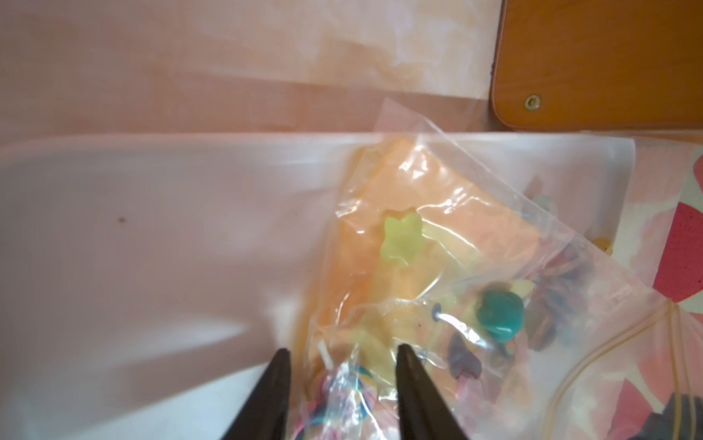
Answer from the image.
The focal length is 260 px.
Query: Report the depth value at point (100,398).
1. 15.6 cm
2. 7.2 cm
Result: 2. 7.2 cm
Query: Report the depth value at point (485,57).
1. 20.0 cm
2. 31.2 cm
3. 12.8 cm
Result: 3. 12.8 cm
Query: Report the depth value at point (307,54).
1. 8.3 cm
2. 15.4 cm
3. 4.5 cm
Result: 1. 8.3 cm
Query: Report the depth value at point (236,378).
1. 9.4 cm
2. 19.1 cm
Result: 1. 9.4 cm
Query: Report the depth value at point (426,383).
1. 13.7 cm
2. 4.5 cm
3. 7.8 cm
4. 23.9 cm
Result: 3. 7.8 cm
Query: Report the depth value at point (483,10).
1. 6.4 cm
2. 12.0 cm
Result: 2. 12.0 cm
